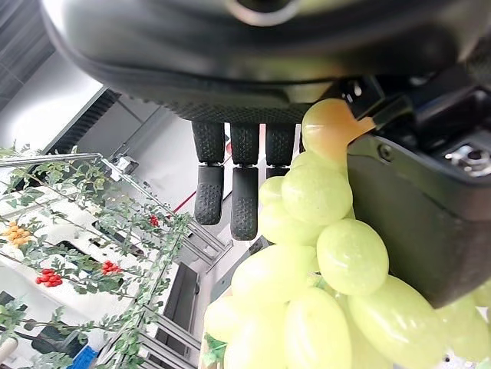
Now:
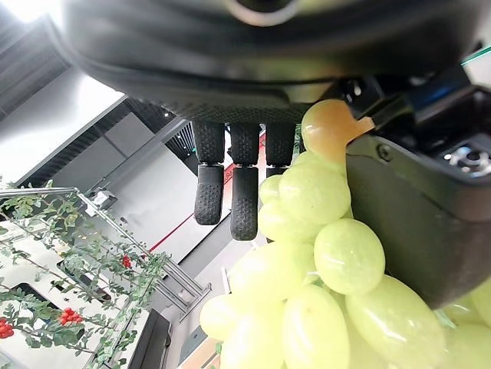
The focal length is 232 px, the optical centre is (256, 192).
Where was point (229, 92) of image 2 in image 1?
on the gripper
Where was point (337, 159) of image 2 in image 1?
moved
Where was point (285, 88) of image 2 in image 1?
on the gripper
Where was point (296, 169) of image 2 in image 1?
on the gripper
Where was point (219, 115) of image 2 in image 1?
on the gripper
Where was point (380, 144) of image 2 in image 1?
on the gripper
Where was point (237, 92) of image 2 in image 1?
on the gripper
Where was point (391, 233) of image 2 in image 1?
on the gripper
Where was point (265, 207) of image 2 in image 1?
on the gripper
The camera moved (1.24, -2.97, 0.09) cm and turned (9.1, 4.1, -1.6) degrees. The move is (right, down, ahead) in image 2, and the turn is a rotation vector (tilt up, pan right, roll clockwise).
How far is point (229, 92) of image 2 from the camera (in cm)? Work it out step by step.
In image 1: it moves with the camera, so can't triangulate
Depth by eye ≈ 6.1 cm
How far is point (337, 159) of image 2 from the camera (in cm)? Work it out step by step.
In image 1: it moved, so can't triangulate
Depth by eye ≈ 8.1 cm
